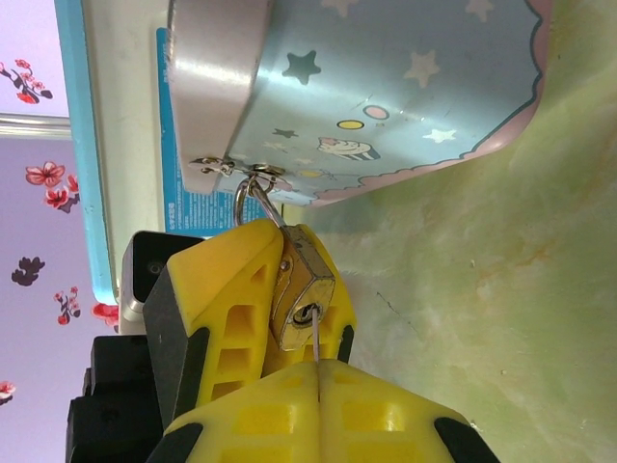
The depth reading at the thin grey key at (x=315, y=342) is 108 mm.
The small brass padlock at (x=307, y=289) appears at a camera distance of 103 mm.
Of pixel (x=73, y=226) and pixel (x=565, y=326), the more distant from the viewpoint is pixel (x=73, y=226).
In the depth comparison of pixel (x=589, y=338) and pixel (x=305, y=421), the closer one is pixel (x=305, y=421).
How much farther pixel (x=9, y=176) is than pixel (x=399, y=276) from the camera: 562 mm.
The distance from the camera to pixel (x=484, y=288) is 124 mm.
